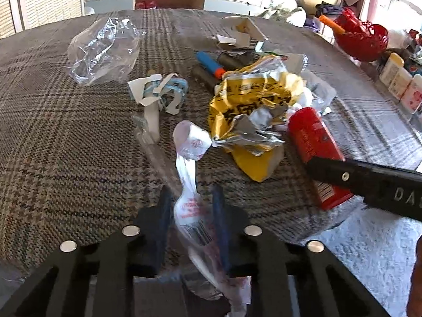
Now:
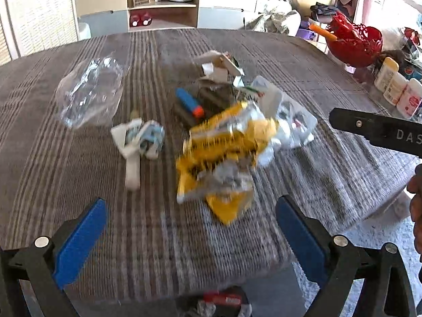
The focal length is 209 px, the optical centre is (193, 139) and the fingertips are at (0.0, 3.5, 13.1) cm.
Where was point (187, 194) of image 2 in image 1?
[220, 138]
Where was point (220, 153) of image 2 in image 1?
[254, 99]
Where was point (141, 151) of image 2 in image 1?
[160, 105]
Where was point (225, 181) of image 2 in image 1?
[258, 129]
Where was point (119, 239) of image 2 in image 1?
[135, 196]
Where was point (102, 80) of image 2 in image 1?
[118, 40]
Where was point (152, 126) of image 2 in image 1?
[175, 78]
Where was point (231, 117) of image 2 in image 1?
[264, 65]
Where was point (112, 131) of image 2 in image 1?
[130, 83]
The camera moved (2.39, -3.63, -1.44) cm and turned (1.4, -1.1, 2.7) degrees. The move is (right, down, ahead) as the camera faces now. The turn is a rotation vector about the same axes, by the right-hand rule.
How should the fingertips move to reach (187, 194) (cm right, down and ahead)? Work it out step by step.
Same point in image 1: (220, 138)
Lens distortion: small
Corrected for the turn = (220, 138) rotated by (-1.4, 1.1, -2.7) degrees = (224, 142)
Parallax in y = 142 − 194 = -52 px
Pixels from centre = 142 − 139 = 3 px
Depth = (focal length × move down − pixels from centre × move ahead) ÷ parallax = (209 × (-3.63) − 3 × (-1.44)) ÷ (-52) = (-758.67 − (-4.32)) ÷ (-52) = -754.35 ÷ (-52) = 14.5 cm
Right of the camera = (x − centre x) × depth ÷ focal length = (187 − 193) × 14.5 ÷ 209 = -0.4 cm
Down from the camera = (y − centre y) × depth ÷ focal length = (194 − 139) × 14.5 ÷ 209 = 3.8 cm
Offset = (right, down, depth) − fingertips = (-0.4, 3.8, 14.5) − (0.0, 3.5, 13.1) = (-0.4, 0.3, 1.4) cm
Between the fingers? maybe
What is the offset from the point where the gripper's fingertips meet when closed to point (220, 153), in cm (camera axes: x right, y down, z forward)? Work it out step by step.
Same point in image 1: (254, 99)
Lens distortion: small
Corrected for the turn = (254, 99) rotated by (-1.4, 1.1, -2.7) degrees = (256, 101)
Parallax in y = 101 − 153 = -52 px
Pixels from centre = 101 − 139 = -38 px
Depth = (focal length × move down − pixels from centre × move ahead) ÷ parallax = (209 × (-3.63) − (-38) × (-1.44)) ÷ (-52) = (-758.67 − 54.72) ÷ (-52) = -813.39 ÷ (-52) = 15.6 cm
Right of the camera = (x − centre x) × depth ÷ focal length = (220 − 193) × 15.6 ÷ 209 = 2.0 cm
Down from the camera = (y − centre y) × depth ÷ focal length = (153 − 139) × 15.6 ÷ 209 = 1.0 cm
Offset = (right, down, depth) − fingertips = (2.0, 1.0, 15.6) − (0.0, 3.5, 13.1) = (2.0, -2.5, 2.5) cm
Between the fingers? no
